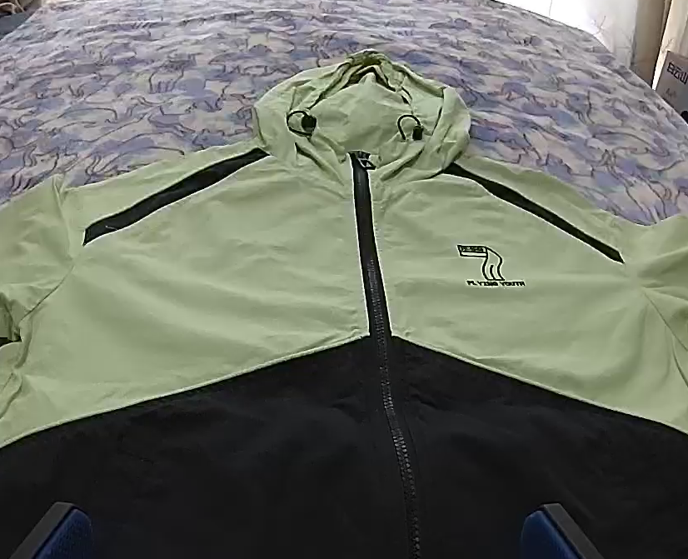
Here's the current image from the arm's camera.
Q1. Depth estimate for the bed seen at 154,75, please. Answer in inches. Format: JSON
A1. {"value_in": 27.9}

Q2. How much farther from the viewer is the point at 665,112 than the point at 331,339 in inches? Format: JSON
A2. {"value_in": 16.4}

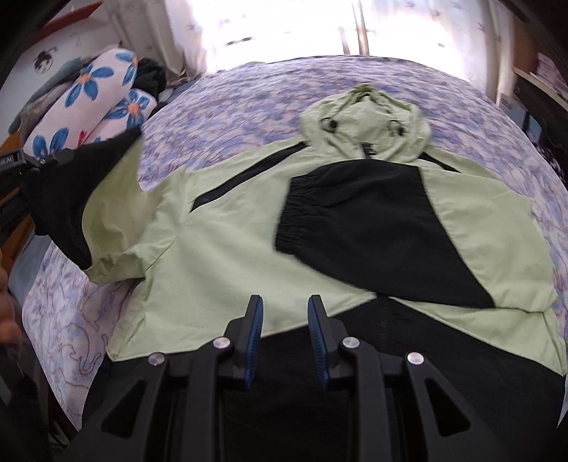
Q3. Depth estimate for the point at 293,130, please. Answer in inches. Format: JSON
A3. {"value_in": 15.1}

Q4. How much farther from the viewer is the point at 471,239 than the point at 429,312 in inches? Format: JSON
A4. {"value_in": 1.2}

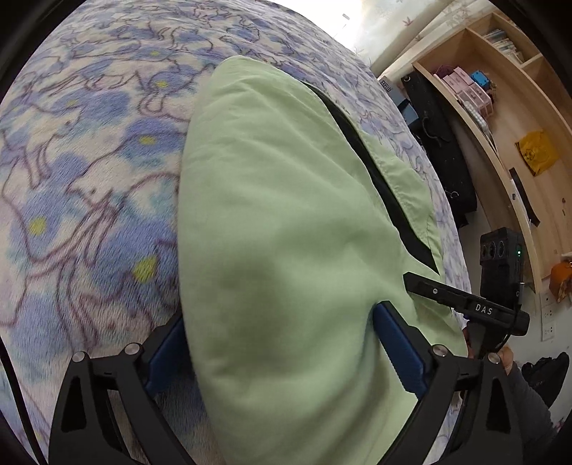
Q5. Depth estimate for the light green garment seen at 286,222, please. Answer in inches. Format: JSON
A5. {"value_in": 3.5}

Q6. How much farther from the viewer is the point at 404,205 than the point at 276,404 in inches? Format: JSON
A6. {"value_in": 6.2}

